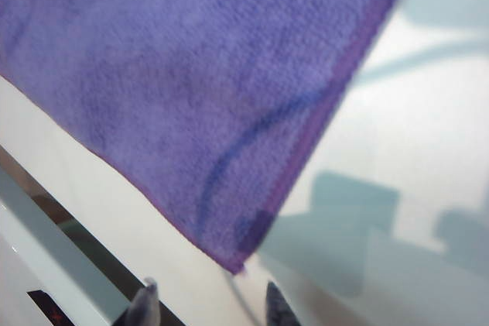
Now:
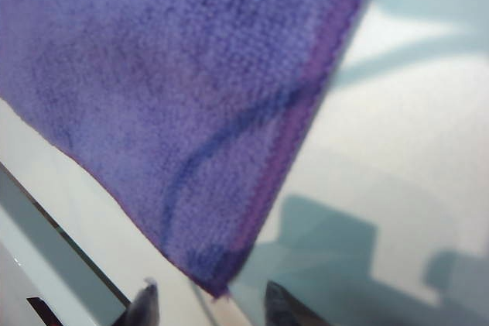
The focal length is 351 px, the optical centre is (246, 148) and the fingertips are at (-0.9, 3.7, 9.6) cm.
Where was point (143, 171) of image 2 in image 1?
[176, 169]
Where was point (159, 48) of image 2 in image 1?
[208, 74]
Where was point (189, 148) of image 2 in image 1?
[220, 150]
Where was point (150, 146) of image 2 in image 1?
[184, 149]
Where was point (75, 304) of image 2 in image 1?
[80, 296]
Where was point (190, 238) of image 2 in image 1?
[216, 224]
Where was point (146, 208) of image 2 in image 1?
[176, 200]
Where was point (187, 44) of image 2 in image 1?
[233, 72]
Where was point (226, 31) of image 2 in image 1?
[265, 65]
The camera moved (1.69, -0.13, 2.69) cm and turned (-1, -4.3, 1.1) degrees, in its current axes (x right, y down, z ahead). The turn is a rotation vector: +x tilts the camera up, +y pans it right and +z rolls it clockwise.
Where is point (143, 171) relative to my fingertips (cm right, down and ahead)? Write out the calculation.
Match in image 1: (176, 169)
Lens distortion: small
Corrected for the turn = (176, 169) rotated by (1, 4.3, -1.1) degrees = (203, 164)
Disparity in x = 203 − 143 = 60 px
Pixels from centre = 203 − 246 = -43 px
Depth = (focal length × move right − pixels from centre × move ahead) ÷ disparity = (351 × 1.69 − (-43) × 2.69) ÷ 60 = (593.19 − (-115.67)) ÷ 60 = 708.86 ÷ 60 = 11.8 cm
Right of the camera = (x − centre x) × depth ÷ focal length = (143 − 246) × 11.8 ÷ 351 = -3.5 cm
Down from the camera = (y − centre y) × depth ÷ focal length = (171 − 148) × 11.8 ÷ 351 = 0.8 cm
Offset = (right, down, depth) − fingertips = (-3.5, 0.8, 11.8) − (-0.9, 3.7, 9.6) = (-2.6, -2.9, 2.2) cm
Would the fingertips close on that exact spot? no
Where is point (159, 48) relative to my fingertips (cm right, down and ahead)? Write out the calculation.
Match in image 1: (208, 74)
Lens distortion: small
Corrected for the turn = (208, 74) rotated by (1, 4.3, -1.1) degrees = (233, 68)
Disparity in x = 233 − 159 = 74 px
Pixels from centre = 233 − 246 = -13 px
Depth = (focal length × move right − pixels from centre × move ahead) ÷ disparity = (351 × 1.69 − (-13) × 2.69) ÷ 74 = (593.19 − (-34.97)) ÷ 74 = 628.16 ÷ 74 = 8.5 cm
Right of the camera = (x − centre x) × depth ÷ focal length = (159 − 246) × 8.5 ÷ 351 = -2.1 cm
Down from the camera = (y − centre y) × depth ÷ focal length = (48 − 148) × 8.5 ÷ 351 = -2.4 cm
Offset = (right, down, depth) − fingertips = (-2.1, -2.4, 8.5) − (-0.9, 3.7, 9.6) = (-1.2, -6.1, -1.1) cm
Would the fingertips close on that exact spot? no
